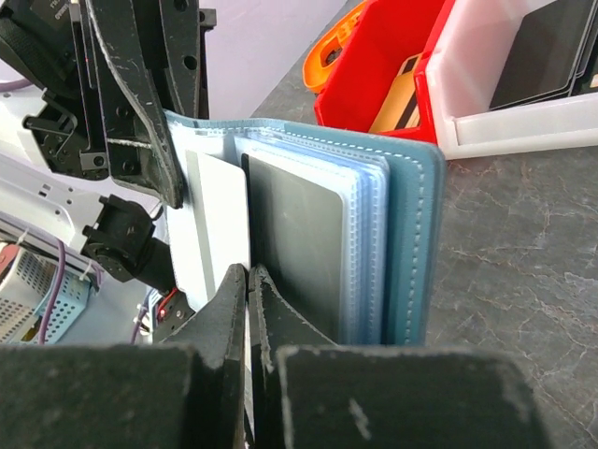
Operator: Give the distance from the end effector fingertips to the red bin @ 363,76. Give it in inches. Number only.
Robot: 13.0
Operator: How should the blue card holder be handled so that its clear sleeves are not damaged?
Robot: Grip it gently by its cover.
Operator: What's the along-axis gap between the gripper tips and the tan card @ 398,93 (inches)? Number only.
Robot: 11.2
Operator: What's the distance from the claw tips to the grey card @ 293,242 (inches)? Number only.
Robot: 1.4
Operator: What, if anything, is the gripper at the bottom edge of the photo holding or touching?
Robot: A white card in the blue holder, apparently.
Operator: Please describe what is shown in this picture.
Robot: A close view over a grey marbled surface shows black gripper fingers at a blue stitched card holder with clear sleeves, with another robotic gripper at its other side and red and white bins in the background.
